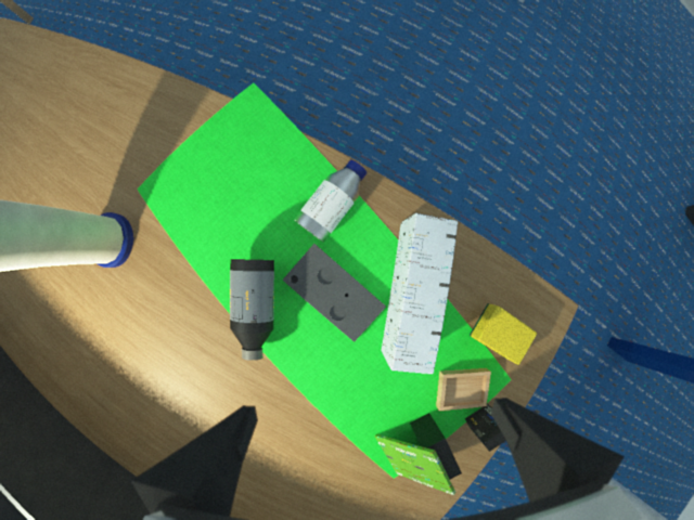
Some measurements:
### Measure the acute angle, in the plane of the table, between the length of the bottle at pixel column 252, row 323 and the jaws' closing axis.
88°.

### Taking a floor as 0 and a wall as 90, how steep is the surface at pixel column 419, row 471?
58°.

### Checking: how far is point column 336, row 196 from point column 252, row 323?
0.193 metres.

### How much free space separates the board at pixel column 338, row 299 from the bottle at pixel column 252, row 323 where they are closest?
0.013 metres.

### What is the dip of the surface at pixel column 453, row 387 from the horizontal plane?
0°.

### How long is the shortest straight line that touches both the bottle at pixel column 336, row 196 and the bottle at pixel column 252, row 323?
0.059 metres.

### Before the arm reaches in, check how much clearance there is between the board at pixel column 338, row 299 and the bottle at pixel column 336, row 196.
0.009 metres.

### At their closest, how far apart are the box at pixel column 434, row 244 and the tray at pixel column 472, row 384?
0.049 metres.

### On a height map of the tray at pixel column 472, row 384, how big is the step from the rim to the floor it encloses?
0.012 metres.

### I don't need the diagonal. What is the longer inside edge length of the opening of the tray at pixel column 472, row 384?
0.067 metres.

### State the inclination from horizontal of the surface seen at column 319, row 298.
0°.

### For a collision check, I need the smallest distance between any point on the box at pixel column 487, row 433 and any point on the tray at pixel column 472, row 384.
0.009 metres.

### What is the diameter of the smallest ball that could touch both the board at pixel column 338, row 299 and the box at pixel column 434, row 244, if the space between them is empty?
0.005 metres.

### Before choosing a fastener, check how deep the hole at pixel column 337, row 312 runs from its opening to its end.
0.004 metres.

